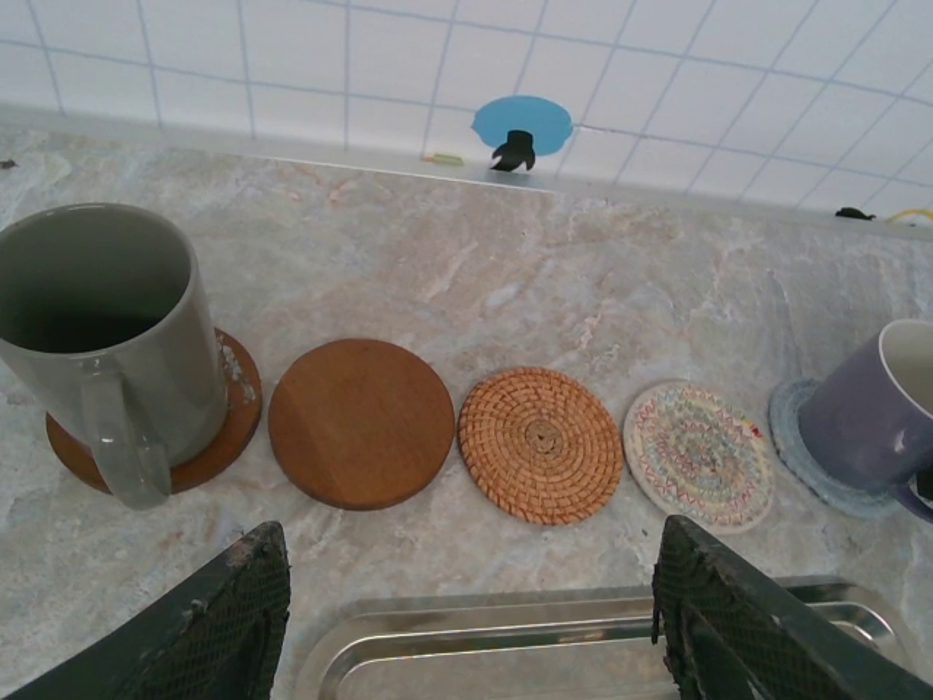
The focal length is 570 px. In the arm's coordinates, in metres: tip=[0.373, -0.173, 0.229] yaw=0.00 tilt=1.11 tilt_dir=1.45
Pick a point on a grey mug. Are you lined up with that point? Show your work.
Grey mug: pixel (105, 320)
Going straight down, the gripper lands at: (367, 681)
Offset right in the picture ~ -0.148 m
Offset up in the picture ~ 0.148 m
Picture right, in the arm's axes = (cos(yaw), sin(yaw)) = (cos(0.00), sin(0.00)) = (1.000, 0.000)
Picture up, in the arm's axes = (-sin(yaw), cos(yaw)) = (0.000, 1.000)
Move = offset right * picture right + offset up * picture up = -0.148 * (1.000, 0.000) + 0.148 * (0.000, 1.000) = (-0.148, 0.148) m
New position = tip + move = (0.373, -0.173) + (-0.148, 0.148) = (0.225, -0.025) m
Distance to move = sqrt((-0.148)**2 + 0.148**2) = 0.209 m
Lined up (within 0.02 m)? 0.209 >= 0.02, so no
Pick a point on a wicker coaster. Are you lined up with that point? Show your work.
Wicker coaster: pixel (540, 438)
Going straight down, the gripper lands at: (367, 681)
Offset right in the picture ~ 0.095 m
Offset up in the picture ~ 0.136 m
Picture right, in the arm's axes = (cos(yaw), sin(yaw)) = (cos(0.00), sin(0.00)) = (1.000, 0.000)
Picture up, in the arm's axes = (-sin(yaw), cos(yaw)) = (0.000, 1.000)
Move = offset right * picture right + offset up * picture up = 0.095 * (1.000, 0.000) + 0.136 * (0.000, 1.000) = (0.095, 0.136) m
New position = tip + move = (0.373, -0.173) + (0.095, 0.136) = (0.468, -0.037) m
Distance to move = sqrt(0.095**2 + 0.136**2) = 0.166 m
Lined up (within 0.02 m)? 0.166 >= 0.02, so no
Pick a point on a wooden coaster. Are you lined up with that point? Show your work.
Wooden coaster: pixel (360, 411)
Going straight down, the gripper lands at: (367, 681)
Offset right in the picture ~ -0.018 m
Offset up in the picture ~ 0.139 m
Picture right, in the arm's axes = (cos(yaw), sin(yaw)) = (cos(0.00), sin(0.00)) = (1.000, 0.000)
Picture up, in the arm's axes = (-sin(yaw), cos(yaw)) = (0.000, 1.000)
Move = offset right * picture right + offset up * picture up = -0.018 * (1.000, 0.000) + 0.139 * (0.000, 1.000) = (-0.018, 0.139) m
New position = tip + move = (0.373, -0.173) + (-0.018, 0.139) = (0.355, -0.034) m
Distance to move = sqrt((-0.018)**2 + 0.139**2) = 0.140 m
Lined up (within 0.02 m)? 0.140 >= 0.02, so no
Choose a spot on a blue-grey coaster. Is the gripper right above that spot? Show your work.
Blue-grey coaster: pixel (860, 503)
Going straight down, the gripper lands at: (367, 681)
Offset right in the picture ~ 0.318 m
Offset up in the picture ~ 0.106 m
Picture right, in the arm's axes = (cos(yaw), sin(yaw)) = (cos(0.00), sin(0.00)) = (1.000, 0.000)
Picture up, in the arm's axes = (-sin(yaw), cos(yaw)) = (0.000, 1.000)
Move = offset right * picture right + offset up * picture up = 0.318 * (1.000, 0.000) + 0.106 * (0.000, 1.000) = (0.318, 0.106) m
New position = tip + move = (0.373, -0.173) + (0.318, 0.106) = (0.691, -0.067) m
Distance to move = sqrt(0.318**2 + 0.106**2) = 0.335 m
Lined up (within 0.02 m)? 0.335 >= 0.02, so no
